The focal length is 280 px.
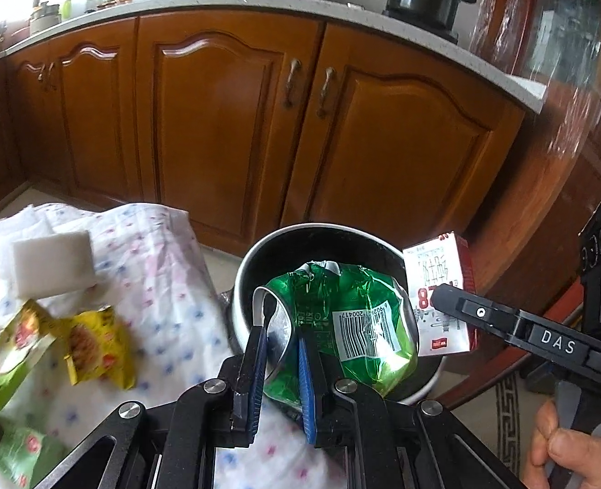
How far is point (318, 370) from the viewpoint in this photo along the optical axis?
0.09 metres

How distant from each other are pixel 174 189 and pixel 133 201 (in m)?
0.20

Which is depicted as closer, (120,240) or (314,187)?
(120,240)

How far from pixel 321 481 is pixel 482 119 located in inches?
24.76

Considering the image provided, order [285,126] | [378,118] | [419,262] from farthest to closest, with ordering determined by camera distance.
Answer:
[285,126] → [378,118] → [419,262]

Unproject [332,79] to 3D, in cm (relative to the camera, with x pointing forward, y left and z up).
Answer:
(48.2, -6.8, 32.4)

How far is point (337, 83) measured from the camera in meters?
0.49

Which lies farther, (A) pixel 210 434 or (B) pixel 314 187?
(B) pixel 314 187

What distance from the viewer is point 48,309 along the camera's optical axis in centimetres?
16.7

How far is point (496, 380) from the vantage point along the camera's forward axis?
0.37 m

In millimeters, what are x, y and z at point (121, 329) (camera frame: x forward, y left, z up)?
(158, 122, -57)

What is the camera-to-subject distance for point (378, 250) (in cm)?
30.2

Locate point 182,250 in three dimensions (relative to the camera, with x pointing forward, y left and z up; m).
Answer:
(0.268, 0.119, -0.005)

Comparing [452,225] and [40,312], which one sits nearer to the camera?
[40,312]

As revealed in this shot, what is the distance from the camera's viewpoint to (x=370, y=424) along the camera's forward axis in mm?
60

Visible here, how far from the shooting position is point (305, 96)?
1.701ft

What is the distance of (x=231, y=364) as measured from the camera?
90 mm

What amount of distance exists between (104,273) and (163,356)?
0.10 meters

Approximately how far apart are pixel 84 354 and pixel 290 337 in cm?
13.7

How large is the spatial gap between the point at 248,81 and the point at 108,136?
486 mm

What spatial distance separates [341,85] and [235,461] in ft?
1.92

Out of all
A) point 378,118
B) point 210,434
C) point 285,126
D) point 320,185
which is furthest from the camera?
point 320,185

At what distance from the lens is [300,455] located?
0.15m
